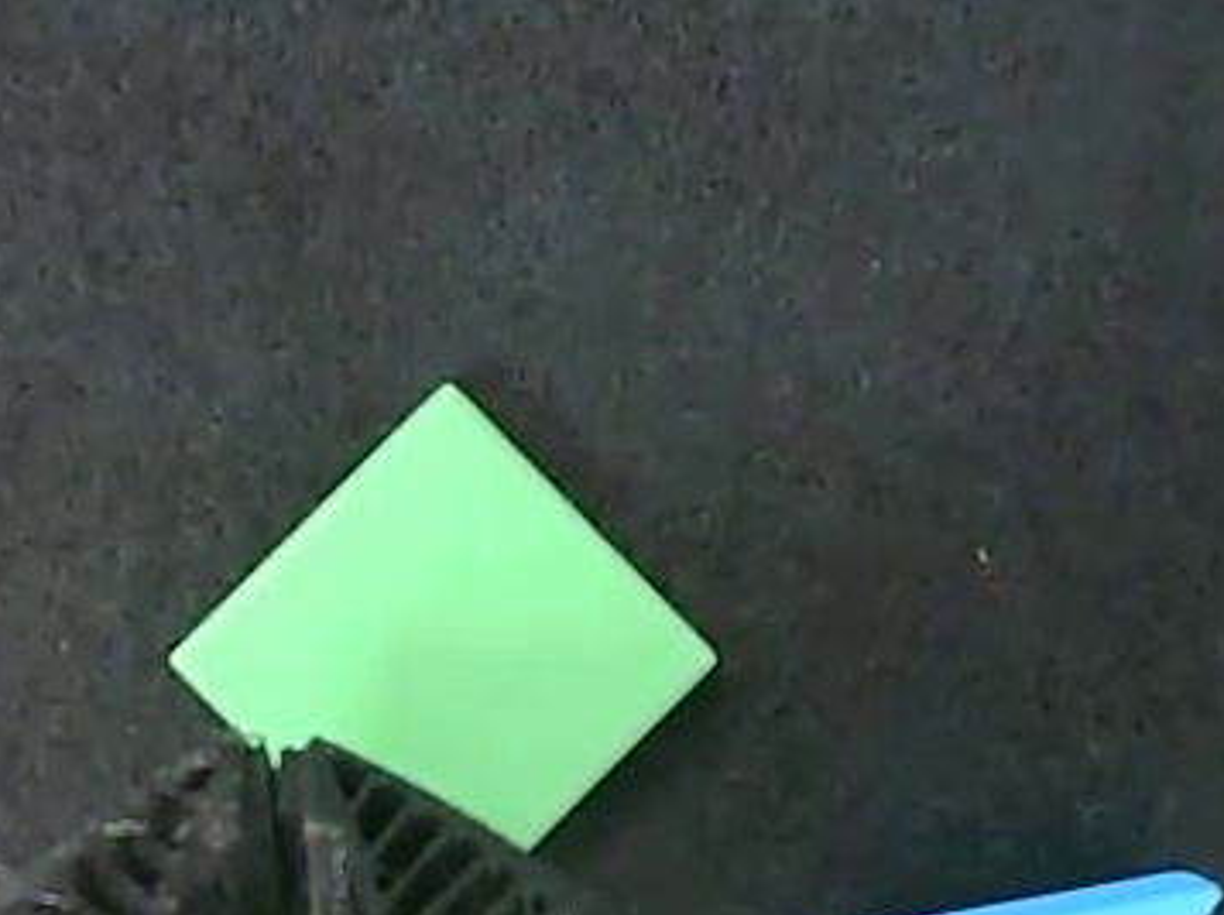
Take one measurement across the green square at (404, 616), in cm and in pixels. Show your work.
Actual size ≈ 3.5 cm
Edges: (305, 517), (583, 796)
Apparent size = sqrt((583 - 305)^2 + (796 - 517)^2) = 394 px
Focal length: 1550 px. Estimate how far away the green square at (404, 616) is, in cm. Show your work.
Distance = focal length * actual size / apparent size = 1550 * 3.5 / 394 = 13.8 cm
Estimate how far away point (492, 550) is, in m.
0.138
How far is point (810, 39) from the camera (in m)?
0.146
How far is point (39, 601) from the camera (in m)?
0.146
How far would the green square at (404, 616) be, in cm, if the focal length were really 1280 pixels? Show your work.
Distance = focal length * actual size / apparent size = 1280 * 3.5 / 394 = 11.4 cm
